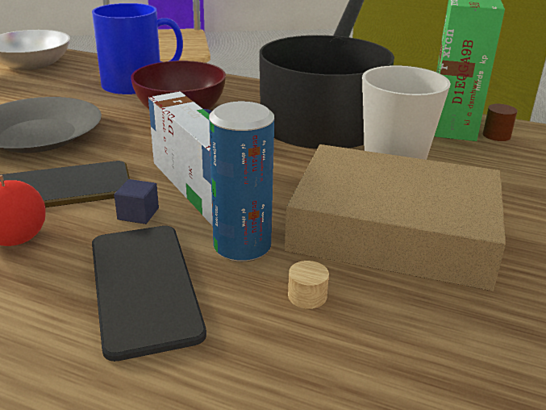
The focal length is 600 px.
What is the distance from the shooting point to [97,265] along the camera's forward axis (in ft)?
1.666

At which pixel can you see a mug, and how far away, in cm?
(128,42), 83.7 cm

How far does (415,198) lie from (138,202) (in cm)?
25.8

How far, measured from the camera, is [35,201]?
530 millimetres

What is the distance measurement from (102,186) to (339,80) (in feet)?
0.951

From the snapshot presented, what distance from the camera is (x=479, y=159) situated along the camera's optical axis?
71.6 centimetres

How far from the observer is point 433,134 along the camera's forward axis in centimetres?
63.9

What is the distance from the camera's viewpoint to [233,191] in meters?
0.489

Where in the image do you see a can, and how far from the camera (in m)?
[242,179], 0.483 m

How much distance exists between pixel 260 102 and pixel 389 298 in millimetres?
364

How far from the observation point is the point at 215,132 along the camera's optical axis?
47.1 cm

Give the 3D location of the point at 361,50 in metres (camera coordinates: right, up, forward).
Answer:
(0.121, 0.211, 0.811)

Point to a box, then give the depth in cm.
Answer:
(399, 215), 51.1 cm

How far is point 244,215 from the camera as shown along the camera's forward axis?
50.1cm

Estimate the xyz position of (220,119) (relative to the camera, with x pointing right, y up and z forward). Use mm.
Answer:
(-41, 68, 467)

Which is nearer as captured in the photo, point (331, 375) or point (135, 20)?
point (331, 375)

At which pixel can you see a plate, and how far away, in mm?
(33, 123), 768 mm

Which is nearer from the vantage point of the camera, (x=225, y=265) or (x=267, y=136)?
(x=267, y=136)

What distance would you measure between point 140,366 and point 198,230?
0.175 metres

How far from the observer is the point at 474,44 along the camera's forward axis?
70.0 centimetres
